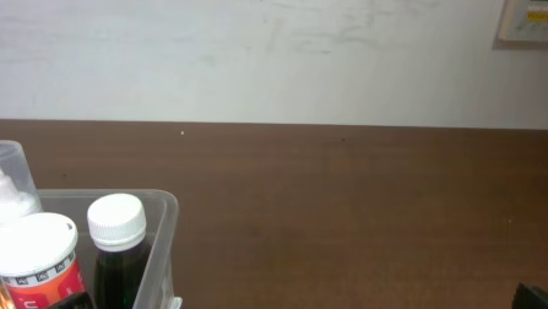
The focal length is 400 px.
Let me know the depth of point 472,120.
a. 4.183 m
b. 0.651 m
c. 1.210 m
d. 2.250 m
b
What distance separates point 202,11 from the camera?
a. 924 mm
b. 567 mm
b
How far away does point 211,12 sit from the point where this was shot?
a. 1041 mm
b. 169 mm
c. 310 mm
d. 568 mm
d
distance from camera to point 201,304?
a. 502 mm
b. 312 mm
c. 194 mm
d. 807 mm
b
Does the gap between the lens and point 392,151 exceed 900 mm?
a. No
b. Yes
a
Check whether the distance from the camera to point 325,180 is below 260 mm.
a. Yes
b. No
b
